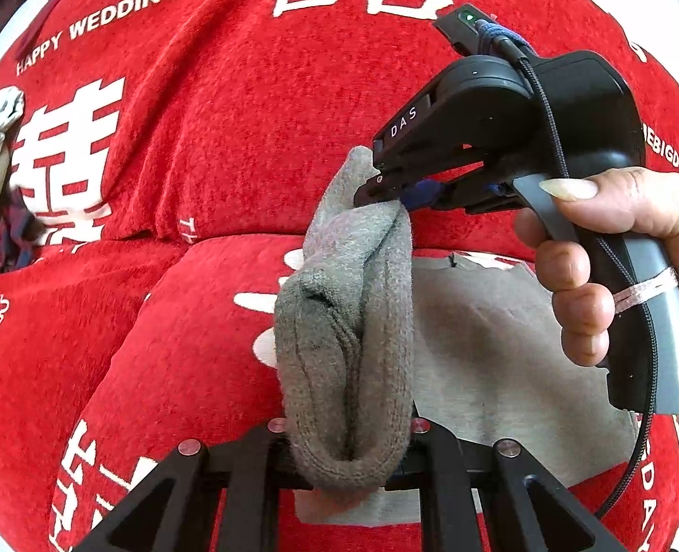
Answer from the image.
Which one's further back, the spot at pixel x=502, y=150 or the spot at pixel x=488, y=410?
spot at pixel x=488, y=410
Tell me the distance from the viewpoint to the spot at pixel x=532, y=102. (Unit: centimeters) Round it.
7
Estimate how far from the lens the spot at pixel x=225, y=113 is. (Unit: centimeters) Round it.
28
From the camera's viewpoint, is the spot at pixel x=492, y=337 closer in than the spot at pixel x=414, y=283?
yes
